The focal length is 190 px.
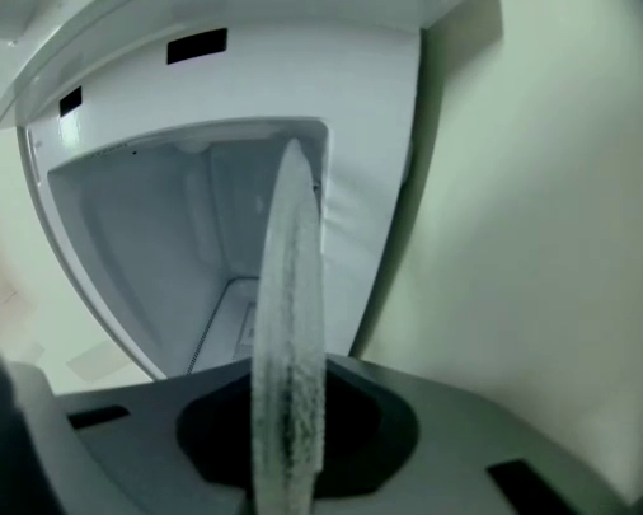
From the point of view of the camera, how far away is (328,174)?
0.234 feet

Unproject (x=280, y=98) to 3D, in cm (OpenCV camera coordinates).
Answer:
(-1.3, -5.3, 5.2)

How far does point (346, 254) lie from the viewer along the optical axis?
97 mm

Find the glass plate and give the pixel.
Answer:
[289, 304]

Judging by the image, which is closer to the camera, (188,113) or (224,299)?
(188,113)

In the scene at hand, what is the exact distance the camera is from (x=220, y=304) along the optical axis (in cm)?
33.6

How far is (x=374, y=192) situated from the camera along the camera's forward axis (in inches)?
2.97

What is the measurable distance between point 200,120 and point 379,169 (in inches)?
2.77

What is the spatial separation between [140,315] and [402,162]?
0.27m

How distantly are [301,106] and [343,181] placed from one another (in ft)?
0.10

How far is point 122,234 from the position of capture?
130 millimetres

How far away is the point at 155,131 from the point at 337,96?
73mm

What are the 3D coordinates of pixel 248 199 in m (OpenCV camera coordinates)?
(-0.121, -0.099, 0.298)

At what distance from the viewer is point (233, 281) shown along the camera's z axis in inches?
14.80

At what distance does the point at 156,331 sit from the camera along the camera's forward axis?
0.18m

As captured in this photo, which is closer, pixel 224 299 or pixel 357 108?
pixel 357 108

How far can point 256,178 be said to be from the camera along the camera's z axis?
281mm

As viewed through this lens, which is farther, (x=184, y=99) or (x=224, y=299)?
(x=224, y=299)
